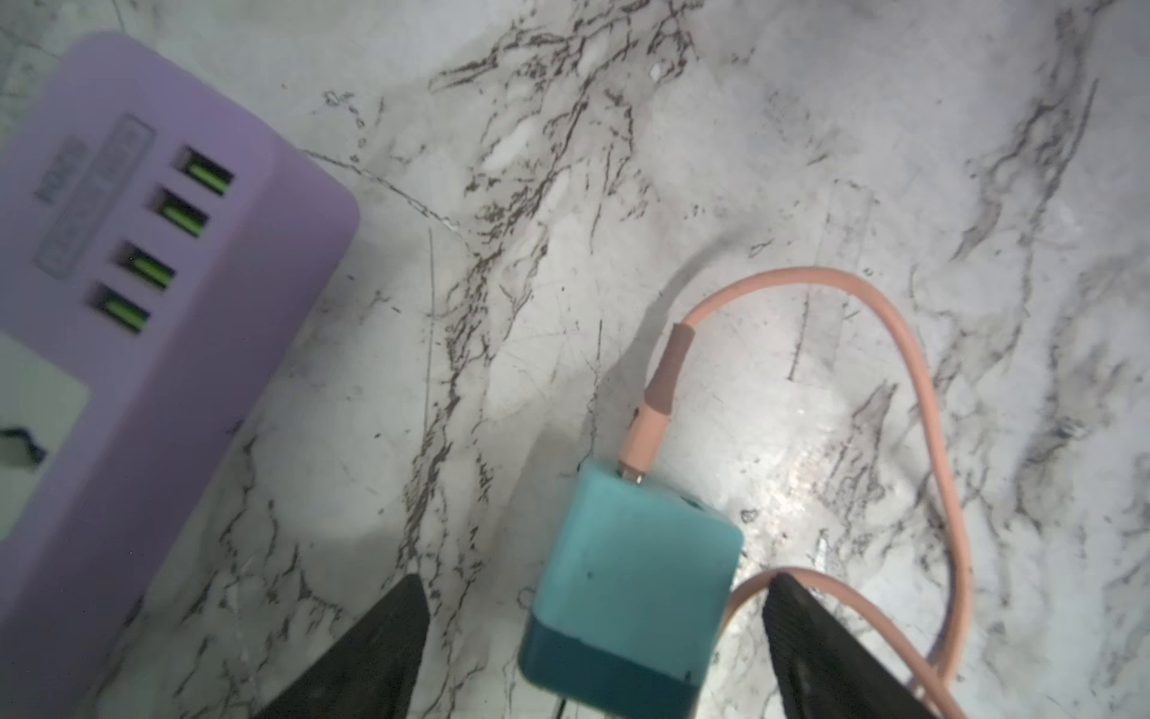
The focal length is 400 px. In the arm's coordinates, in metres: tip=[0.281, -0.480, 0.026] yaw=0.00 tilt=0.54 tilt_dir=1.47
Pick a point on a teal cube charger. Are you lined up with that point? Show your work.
Teal cube charger: at (629, 591)
Going straight down, the gripper lands at: (589, 593)
Offset right in the image ≈ 0.007 m
Offset up in the image ≈ 0.005 m
Image right, in the arm's axes = (cos(yaw), sin(yaw)) = (cos(0.00), sin(0.00)) = (1.000, 0.000)
Image up, in the arm's axes = (-sin(yaw), cos(yaw)) = (0.000, 1.000)
Move = offset right · image right + offset up · image up = 0.007 · (1.000, 0.000) + 0.005 · (0.000, 1.000) = (0.007, 0.005) m
Target = tip + move = (0.281, -0.480) + (0.007, 0.005) = (0.288, -0.475) m
Length of the move = √(0.007² + 0.005²) = 0.009 m
Lined up (within 0.02 m)? 0.009 < 0.02, so yes
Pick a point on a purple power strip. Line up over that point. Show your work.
Purple power strip: at (154, 311)
Going straight down, the gripper lands at: (589, 593)
Offset right in the image ≈ -0.085 m
Offset up in the image ≈ 0.060 m
Image right, in the arm's axes = (cos(yaw), sin(yaw)) = (cos(0.00), sin(0.00)) = (1.000, 0.000)
Image up, in the arm's axes = (-sin(yaw), cos(yaw)) = (0.000, 1.000)
Move = offset right · image right + offset up · image up = -0.085 · (1.000, 0.000) + 0.060 · (0.000, 1.000) = (-0.085, 0.060) m
Target = tip + move = (0.281, -0.480) + (-0.085, 0.060) = (0.196, -0.420) m
Length of the move = √((-0.085)² + 0.060²) = 0.104 m
Lined up before the move (within 0.02 m)? 0.104 ≥ 0.02, so no
